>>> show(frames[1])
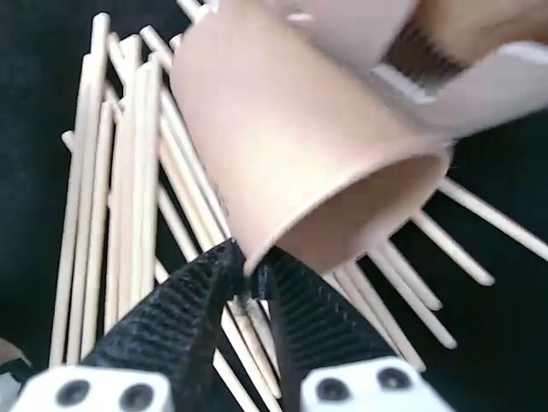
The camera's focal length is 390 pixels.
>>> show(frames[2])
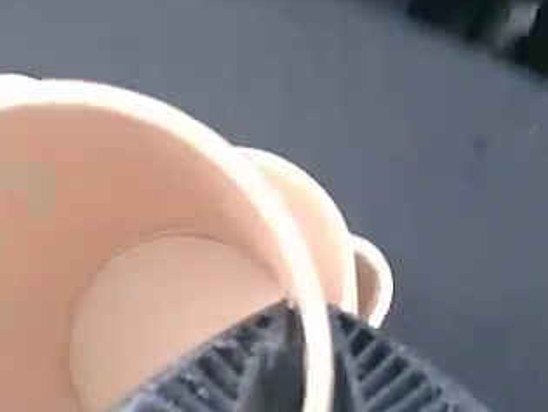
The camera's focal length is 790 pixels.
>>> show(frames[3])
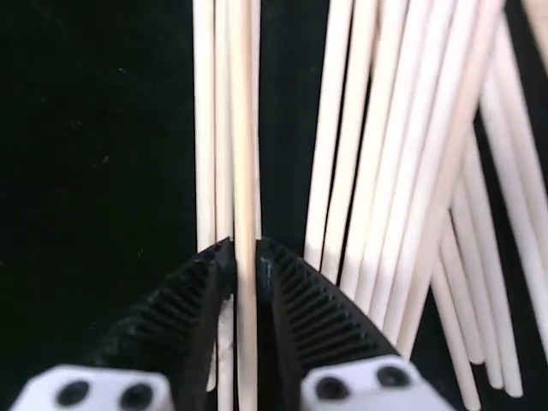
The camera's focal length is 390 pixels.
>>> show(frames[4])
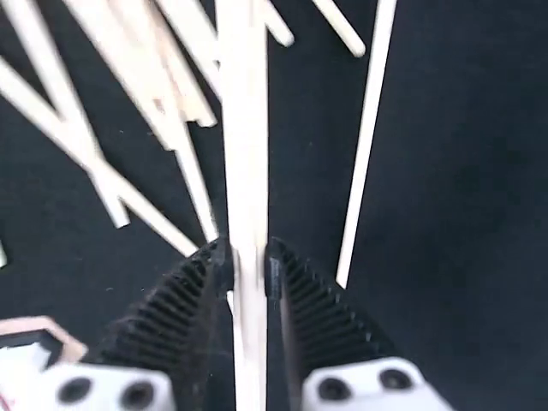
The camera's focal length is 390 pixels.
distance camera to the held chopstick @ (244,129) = 117mm
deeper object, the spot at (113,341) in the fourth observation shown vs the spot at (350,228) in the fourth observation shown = the spot at (350,228) in the fourth observation shown
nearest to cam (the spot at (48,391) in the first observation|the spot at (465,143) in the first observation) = the spot at (48,391) in the first observation
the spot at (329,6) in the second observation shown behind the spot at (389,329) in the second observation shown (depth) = 80mm
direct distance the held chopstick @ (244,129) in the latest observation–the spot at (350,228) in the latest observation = 101mm
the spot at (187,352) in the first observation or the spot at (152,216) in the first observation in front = the spot at (187,352) in the first observation
